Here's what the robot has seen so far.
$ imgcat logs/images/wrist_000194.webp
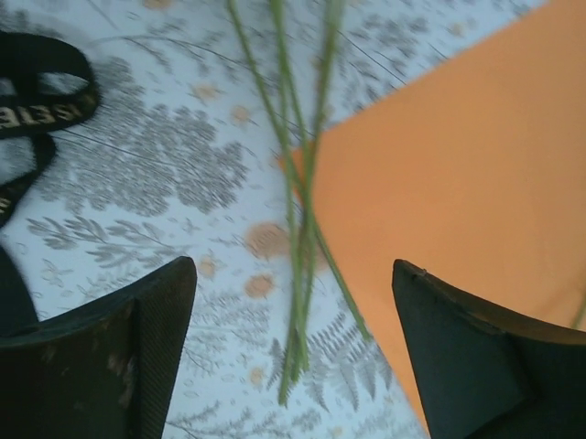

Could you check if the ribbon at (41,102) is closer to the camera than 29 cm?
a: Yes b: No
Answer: a
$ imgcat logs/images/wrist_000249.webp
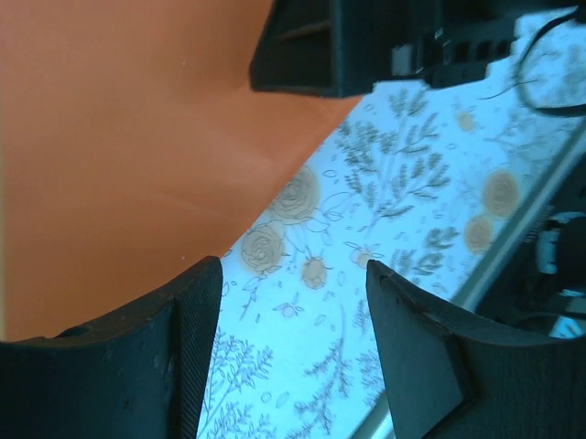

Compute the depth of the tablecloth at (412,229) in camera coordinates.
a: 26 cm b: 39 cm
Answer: a
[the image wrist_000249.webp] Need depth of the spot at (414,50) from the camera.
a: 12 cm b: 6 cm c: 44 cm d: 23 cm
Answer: a
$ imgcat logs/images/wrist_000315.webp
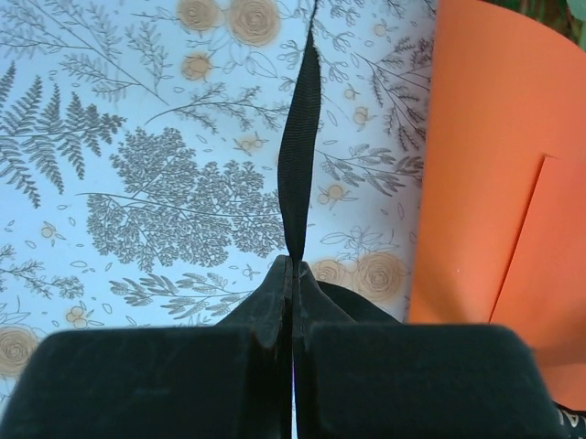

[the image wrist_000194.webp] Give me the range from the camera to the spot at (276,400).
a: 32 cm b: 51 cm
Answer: a
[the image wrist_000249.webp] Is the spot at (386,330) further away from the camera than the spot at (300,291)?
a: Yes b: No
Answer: b
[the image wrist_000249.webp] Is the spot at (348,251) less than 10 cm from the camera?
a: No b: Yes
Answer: a
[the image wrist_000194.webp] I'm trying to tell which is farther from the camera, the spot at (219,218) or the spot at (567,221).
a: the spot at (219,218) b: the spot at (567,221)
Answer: b
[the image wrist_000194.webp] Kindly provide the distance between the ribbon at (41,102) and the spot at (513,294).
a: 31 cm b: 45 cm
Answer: b
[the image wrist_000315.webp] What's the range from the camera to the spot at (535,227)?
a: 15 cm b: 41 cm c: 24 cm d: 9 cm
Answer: c
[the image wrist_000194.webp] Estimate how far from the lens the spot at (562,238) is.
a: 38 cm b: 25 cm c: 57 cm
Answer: a
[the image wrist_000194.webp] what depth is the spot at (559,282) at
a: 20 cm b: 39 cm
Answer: b
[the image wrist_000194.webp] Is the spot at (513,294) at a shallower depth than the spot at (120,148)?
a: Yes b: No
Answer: b
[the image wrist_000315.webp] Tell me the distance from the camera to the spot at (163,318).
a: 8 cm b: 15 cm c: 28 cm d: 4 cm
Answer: c
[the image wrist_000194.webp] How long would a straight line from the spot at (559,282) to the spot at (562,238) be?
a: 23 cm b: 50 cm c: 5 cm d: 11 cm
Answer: c
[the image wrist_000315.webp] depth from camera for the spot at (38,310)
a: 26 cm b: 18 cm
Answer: a
